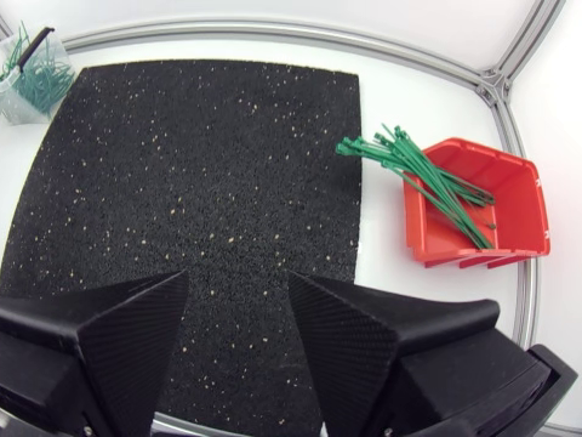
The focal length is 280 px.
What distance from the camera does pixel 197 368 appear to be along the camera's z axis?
29.8 centimetres

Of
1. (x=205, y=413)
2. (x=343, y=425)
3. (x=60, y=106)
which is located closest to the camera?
(x=343, y=425)

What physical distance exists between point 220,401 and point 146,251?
22.5 cm

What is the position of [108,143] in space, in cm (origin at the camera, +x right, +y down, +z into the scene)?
(-30.0, -12.5, 37.4)

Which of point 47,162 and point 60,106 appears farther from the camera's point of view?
point 60,106

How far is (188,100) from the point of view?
40.7 cm

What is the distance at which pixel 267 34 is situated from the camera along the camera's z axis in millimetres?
467

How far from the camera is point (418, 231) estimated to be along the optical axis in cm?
31.6

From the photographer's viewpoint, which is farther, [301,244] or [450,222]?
[450,222]

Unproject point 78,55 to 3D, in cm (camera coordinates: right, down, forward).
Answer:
(-52.8, -42.5, 45.6)

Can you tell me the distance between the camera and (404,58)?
48.0 cm

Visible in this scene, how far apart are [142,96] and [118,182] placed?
173 mm

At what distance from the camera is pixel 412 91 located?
18.45 inches

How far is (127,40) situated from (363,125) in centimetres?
55.3

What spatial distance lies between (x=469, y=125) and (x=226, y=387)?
0.624 meters

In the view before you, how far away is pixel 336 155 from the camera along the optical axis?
39.5cm

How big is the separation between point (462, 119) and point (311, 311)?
55.9cm

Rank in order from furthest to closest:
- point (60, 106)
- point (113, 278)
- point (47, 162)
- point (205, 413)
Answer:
point (60, 106)
point (47, 162)
point (113, 278)
point (205, 413)

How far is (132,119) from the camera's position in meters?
0.390

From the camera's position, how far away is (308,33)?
1.486 feet

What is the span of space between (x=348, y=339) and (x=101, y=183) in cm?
42.9

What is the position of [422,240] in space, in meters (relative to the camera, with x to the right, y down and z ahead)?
(0.162, 0.028, 0.310)

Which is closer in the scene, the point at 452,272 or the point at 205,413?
the point at 205,413
